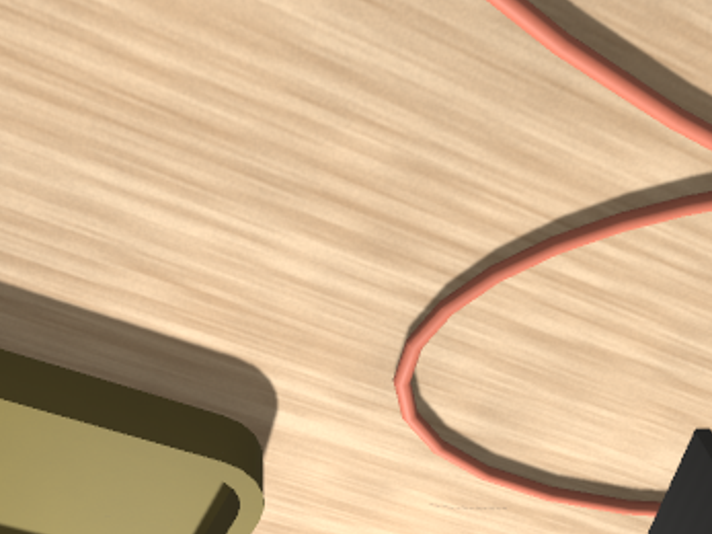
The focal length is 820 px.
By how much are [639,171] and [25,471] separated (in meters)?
0.14

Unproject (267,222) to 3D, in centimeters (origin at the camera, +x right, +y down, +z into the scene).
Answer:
(-1.7, -0.8, 15.4)

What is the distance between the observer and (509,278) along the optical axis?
0.17 meters

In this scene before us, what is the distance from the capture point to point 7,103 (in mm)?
136

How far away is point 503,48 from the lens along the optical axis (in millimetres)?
142

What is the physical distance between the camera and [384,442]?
18.9 centimetres

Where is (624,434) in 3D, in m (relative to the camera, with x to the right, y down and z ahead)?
(0.062, 0.039, 0.195)

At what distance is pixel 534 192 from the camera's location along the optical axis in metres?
0.16

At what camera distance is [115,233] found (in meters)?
0.15

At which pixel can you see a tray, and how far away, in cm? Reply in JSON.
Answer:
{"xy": [13, 481], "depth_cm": 17.9}

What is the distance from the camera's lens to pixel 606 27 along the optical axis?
0.14m

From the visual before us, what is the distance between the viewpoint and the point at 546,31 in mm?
138
